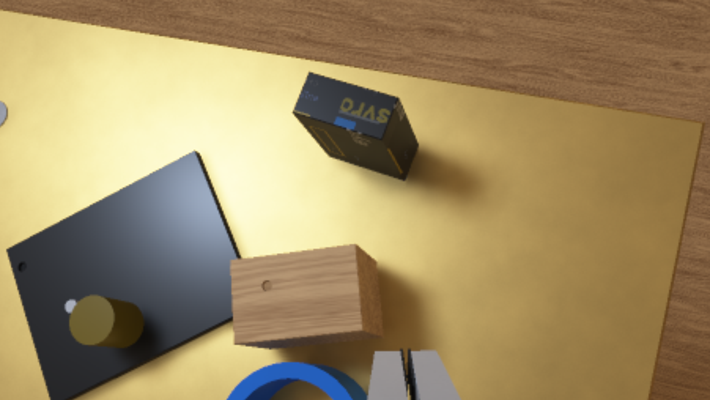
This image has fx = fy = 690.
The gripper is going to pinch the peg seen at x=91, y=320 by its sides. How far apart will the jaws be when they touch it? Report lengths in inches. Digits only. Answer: 1.3
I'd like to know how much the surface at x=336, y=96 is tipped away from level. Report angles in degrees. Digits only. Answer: 0
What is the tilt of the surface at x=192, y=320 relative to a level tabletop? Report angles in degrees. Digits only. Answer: 0
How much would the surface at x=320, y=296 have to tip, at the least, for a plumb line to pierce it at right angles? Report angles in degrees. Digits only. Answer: 0
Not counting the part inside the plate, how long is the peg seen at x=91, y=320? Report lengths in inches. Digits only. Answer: 1.5
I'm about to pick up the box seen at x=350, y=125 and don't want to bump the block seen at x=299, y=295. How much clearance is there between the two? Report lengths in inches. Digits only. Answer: 2.4
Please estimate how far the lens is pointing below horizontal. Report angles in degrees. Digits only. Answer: 70
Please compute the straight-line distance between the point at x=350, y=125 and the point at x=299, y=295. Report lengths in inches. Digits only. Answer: 4.2
